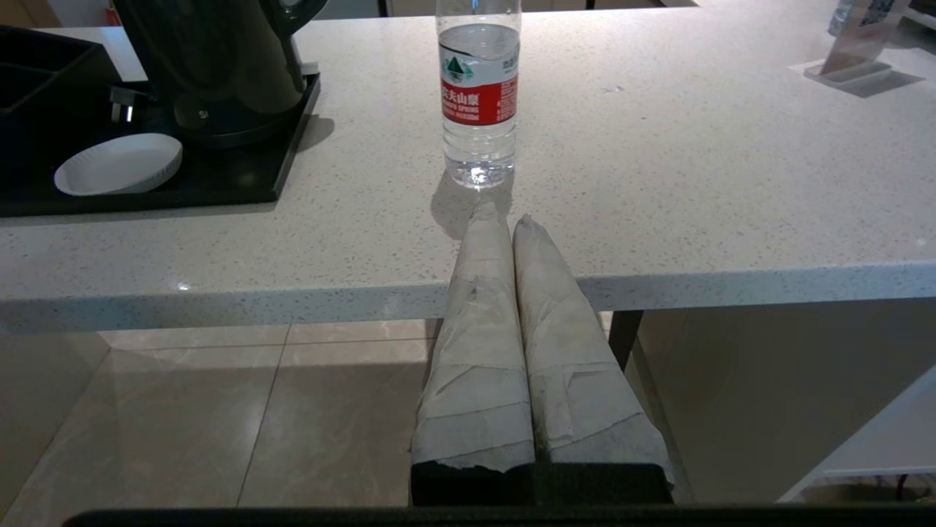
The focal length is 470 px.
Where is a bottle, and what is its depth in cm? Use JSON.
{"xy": [476, 23], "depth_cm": 31.3}
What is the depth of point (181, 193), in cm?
36.5
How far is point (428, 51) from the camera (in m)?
0.579
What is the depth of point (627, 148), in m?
0.420
